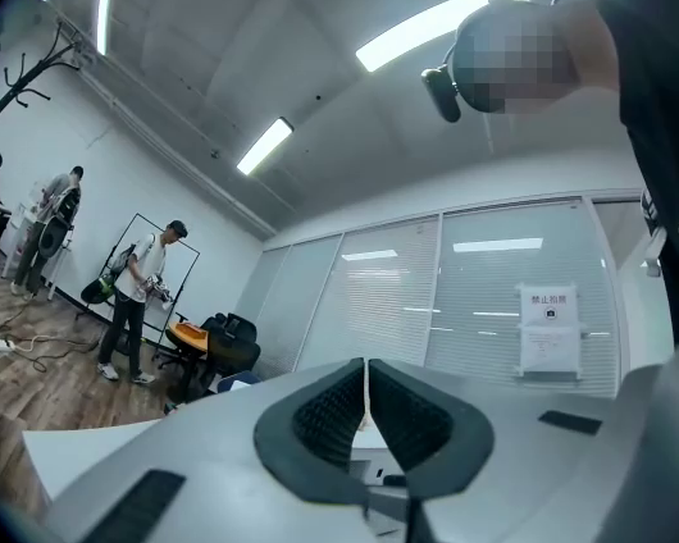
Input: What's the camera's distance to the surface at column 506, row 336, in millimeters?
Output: 846 mm
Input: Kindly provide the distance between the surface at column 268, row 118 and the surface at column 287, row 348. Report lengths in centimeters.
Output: 352.0 cm
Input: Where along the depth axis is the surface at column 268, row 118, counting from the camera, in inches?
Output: 104.7 in
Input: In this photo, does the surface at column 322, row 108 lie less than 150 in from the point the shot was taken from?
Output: yes
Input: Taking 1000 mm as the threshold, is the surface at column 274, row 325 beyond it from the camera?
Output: yes
